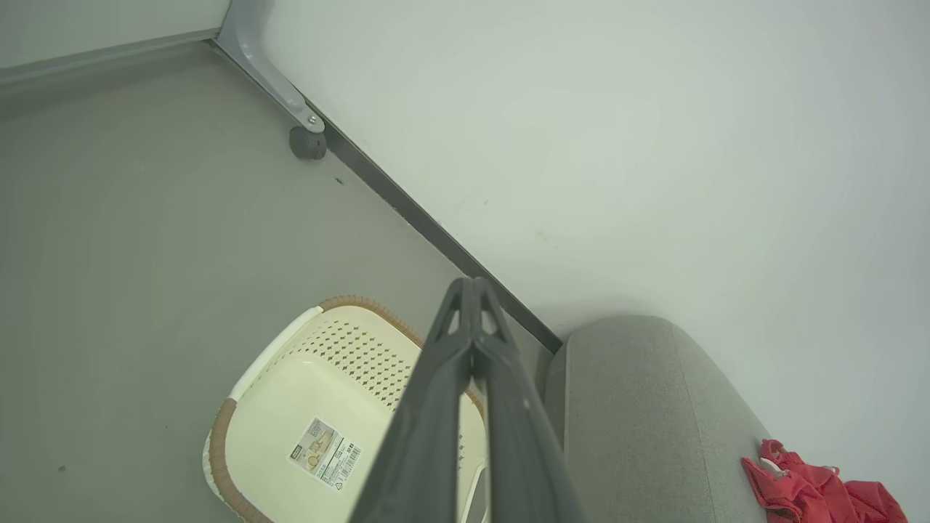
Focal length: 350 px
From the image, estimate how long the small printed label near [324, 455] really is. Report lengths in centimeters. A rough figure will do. 8 centimeters end to end.
